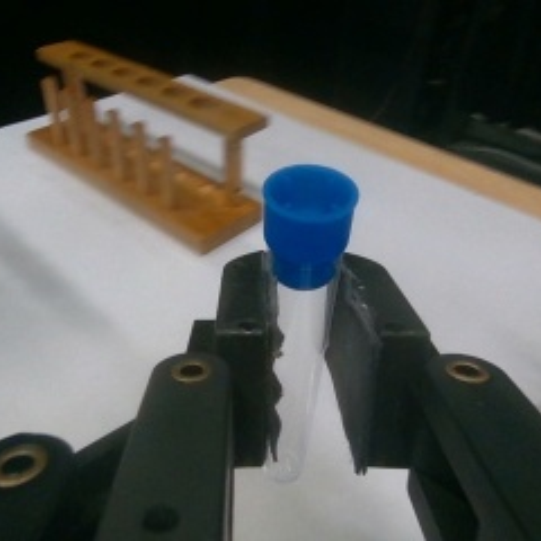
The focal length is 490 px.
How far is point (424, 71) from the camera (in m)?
1.464
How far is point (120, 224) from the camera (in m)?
0.376
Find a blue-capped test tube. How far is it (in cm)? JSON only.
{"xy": [309, 194], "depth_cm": 7.4}
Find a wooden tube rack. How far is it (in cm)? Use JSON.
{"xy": [197, 206], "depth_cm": 37.2}
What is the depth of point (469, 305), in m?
0.322
